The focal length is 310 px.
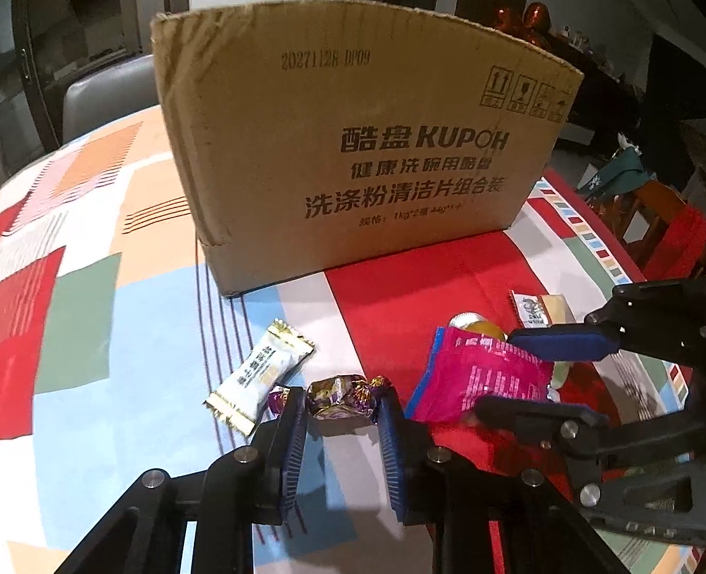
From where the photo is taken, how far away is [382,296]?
185 mm

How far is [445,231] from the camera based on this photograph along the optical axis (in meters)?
0.207

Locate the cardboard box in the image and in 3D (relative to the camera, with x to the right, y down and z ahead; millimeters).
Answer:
(356, 164), at (2, -55, 134)

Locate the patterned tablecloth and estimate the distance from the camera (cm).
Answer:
(91,328), 15.0 cm

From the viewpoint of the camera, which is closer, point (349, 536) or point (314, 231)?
point (349, 536)

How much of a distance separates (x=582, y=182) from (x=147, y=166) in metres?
2.100

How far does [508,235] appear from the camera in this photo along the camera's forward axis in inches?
9.42

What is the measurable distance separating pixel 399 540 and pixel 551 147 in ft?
0.821

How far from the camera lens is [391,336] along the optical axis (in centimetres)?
16.9

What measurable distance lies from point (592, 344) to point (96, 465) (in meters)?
0.252

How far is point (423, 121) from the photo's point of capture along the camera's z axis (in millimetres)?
126

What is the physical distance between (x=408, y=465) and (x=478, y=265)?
0.170 metres

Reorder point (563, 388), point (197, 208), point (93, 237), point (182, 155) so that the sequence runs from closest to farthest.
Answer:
point (182, 155), point (197, 208), point (563, 388), point (93, 237)

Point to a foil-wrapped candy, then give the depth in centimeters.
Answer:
(341,401), 11.1 centimeters

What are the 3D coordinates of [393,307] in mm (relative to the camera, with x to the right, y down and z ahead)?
(24, 12, 181)

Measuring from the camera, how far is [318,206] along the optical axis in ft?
0.479

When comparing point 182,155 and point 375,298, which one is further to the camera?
point 375,298

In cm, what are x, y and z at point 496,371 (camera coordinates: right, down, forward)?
(6.4, 3.6, 12.6)

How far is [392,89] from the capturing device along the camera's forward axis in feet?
0.355

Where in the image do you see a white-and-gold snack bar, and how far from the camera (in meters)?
(262, 376), 0.137 meters

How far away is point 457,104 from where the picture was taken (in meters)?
0.124
